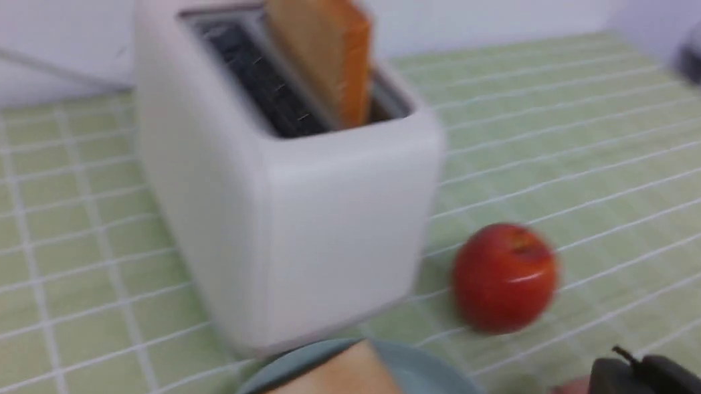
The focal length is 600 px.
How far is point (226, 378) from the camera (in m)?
0.401
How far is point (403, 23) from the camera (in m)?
0.760
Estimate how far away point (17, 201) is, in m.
0.482
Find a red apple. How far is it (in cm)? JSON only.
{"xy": [506, 265], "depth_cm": 43.8}
